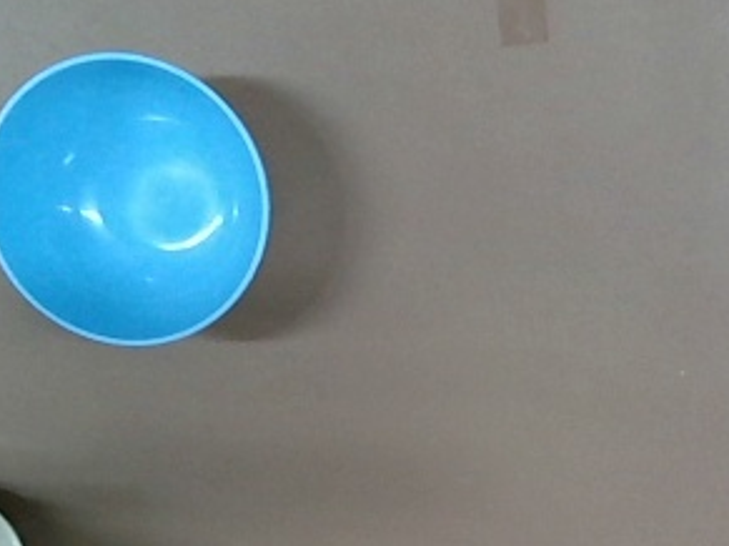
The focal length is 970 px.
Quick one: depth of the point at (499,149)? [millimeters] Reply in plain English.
Approximately 499 millimetres.
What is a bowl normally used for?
A bowl is normally used for holding or serving food.
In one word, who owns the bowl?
Unknown
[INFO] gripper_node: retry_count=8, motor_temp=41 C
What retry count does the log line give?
The log line gives a retry count of 8.
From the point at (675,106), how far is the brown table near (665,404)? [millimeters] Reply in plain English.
roughly 155 millimetres
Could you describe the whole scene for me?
A shiny blue bowl, seen from above, sits at the left on a plain brownish-grey surface and casts a shadow to its right. A small brown patch that looks like tape is at the top edge, and part of a pale rounded object peeks in at the bottom left corner.
